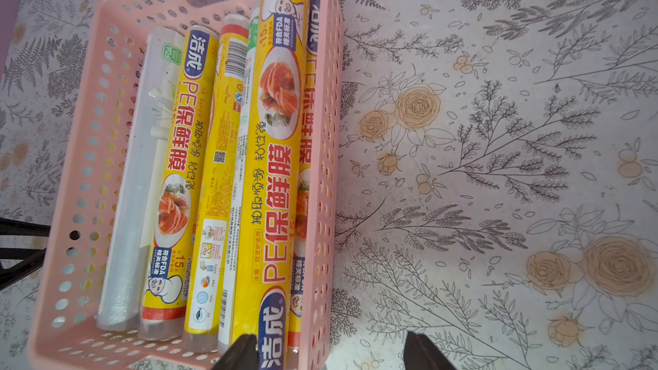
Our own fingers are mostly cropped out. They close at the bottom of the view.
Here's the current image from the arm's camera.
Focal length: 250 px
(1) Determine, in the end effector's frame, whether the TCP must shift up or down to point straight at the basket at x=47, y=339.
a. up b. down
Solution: b. down
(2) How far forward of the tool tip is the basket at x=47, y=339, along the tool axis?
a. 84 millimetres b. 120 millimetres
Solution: a. 84 millimetres
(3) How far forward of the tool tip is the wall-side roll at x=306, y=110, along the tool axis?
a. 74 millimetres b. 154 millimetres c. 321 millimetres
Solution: b. 154 millimetres
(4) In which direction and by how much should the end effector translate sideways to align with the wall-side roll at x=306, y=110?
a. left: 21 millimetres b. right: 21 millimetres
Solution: a. left: 21 millimetres
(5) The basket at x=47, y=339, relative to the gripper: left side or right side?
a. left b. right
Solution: a. left
